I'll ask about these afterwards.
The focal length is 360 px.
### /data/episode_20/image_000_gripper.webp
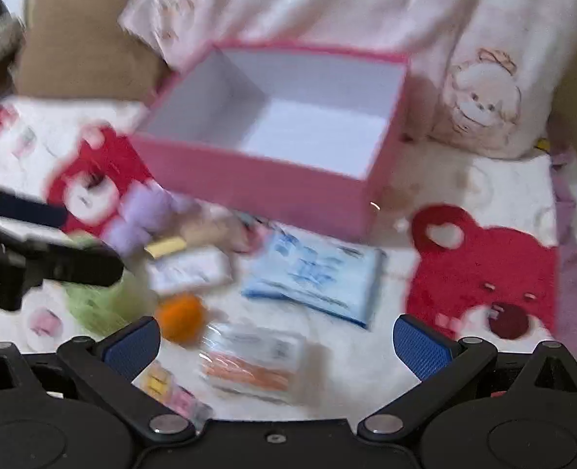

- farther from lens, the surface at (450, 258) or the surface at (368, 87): The surface at (368, 87).
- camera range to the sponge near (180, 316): 0.32 m.
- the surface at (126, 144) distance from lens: 0.53 m.
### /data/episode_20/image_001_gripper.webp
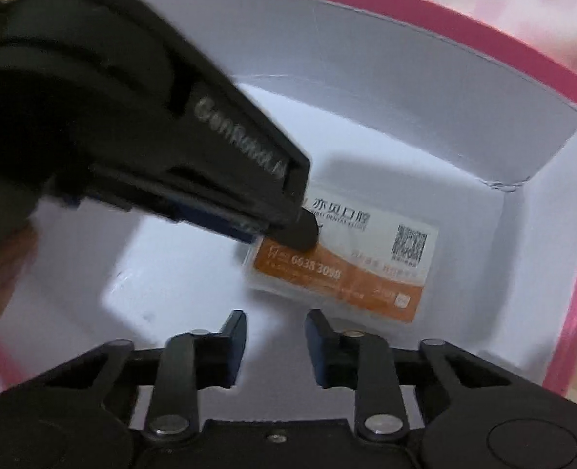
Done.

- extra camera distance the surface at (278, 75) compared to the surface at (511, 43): 0.10 m.
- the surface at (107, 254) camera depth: 0.21 m.
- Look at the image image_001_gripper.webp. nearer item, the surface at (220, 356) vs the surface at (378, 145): The surface at (220, 356).
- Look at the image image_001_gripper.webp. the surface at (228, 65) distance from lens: 0.21 m.
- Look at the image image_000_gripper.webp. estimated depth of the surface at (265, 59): 0.46 m.
